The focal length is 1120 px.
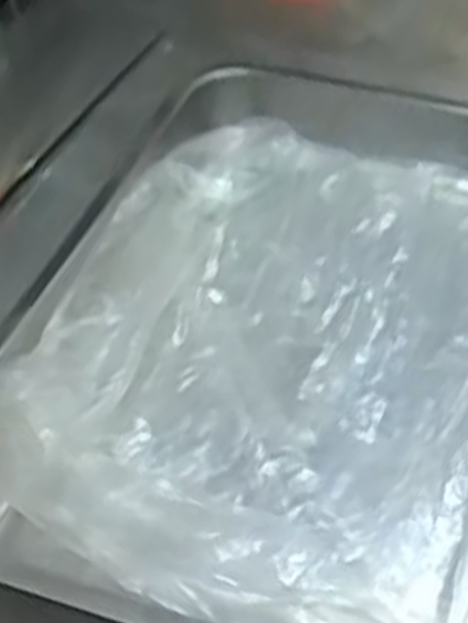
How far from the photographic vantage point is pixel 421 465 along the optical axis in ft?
1.679

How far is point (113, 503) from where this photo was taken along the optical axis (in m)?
0.449

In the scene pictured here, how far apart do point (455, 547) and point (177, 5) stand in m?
0.556

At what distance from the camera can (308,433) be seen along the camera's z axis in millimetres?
536

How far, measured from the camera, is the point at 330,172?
67.8 cm

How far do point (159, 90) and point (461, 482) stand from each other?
0.418 meters

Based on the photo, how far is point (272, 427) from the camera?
0.537 meters

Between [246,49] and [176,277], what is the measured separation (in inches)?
11.08

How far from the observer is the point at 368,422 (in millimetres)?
550

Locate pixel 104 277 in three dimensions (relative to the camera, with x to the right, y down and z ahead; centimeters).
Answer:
(-6.6, -1.7, 57.1)

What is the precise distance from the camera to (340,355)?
576 millimetres

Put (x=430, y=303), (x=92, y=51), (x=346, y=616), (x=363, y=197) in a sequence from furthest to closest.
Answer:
(x=92, y=51)
(x=363, y=197)
(x=430, y=303)
(x=346, y=616)

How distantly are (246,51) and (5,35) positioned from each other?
19.2 cm

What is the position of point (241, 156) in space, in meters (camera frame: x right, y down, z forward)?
(0.004, -0.091, 0.686)

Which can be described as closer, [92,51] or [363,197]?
[363,197]

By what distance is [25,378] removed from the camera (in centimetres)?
48.2

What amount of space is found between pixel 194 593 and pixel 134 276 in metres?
0.198

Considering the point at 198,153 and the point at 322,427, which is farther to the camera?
the point at 198,153

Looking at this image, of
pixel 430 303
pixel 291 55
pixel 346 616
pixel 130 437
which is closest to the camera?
pixel 346 616

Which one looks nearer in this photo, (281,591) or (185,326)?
(281,591)

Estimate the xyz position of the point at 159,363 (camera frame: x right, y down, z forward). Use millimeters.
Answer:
(-38, 27, 573)

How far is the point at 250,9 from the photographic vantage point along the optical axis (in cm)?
86.8

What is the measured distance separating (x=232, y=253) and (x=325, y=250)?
5.3 centimetres
